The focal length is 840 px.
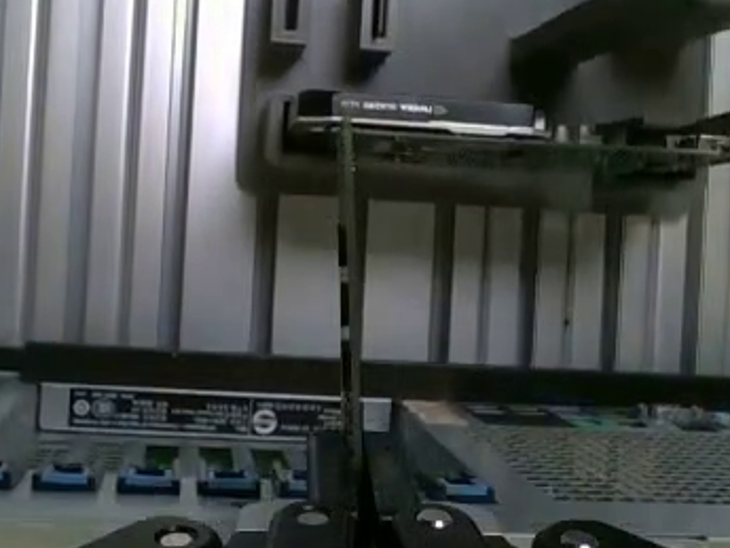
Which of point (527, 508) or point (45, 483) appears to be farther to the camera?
point (527, 508)

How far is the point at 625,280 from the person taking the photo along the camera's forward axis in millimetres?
401

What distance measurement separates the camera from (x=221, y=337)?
0.360m

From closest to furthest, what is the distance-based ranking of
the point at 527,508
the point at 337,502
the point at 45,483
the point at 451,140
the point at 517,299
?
the point at 337,502 → the point at 45,483 → the point at 527,508 → the point at 451,140 → the point at 517,299

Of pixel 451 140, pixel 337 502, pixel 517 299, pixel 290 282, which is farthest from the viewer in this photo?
pixel 517 299

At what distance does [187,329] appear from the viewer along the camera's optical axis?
1.168 feet

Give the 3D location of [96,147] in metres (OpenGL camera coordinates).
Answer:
(-0.114, 0.054, -0.343)

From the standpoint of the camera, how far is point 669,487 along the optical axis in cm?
25.6

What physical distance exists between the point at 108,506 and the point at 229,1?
230mm

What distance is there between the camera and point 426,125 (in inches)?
11.29

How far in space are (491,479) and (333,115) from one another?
0.418 feet

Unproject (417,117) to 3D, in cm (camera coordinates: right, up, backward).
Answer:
(1.8, 5.4, -28.7)

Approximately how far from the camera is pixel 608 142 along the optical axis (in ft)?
0.992

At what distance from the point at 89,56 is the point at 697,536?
11.06 inches

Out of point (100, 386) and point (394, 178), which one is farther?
point (394, 178)

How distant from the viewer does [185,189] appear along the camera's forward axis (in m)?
0.353

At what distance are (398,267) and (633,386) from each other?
0.115 metres

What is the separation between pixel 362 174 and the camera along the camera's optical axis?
36.8 centimetres

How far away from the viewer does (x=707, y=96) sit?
0.405 metres

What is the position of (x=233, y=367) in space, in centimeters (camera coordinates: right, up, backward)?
(-5.5, -3.8, -34.4)

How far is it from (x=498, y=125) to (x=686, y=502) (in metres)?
0.132

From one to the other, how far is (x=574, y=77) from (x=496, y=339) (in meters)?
0.123

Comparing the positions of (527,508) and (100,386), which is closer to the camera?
(527,508)
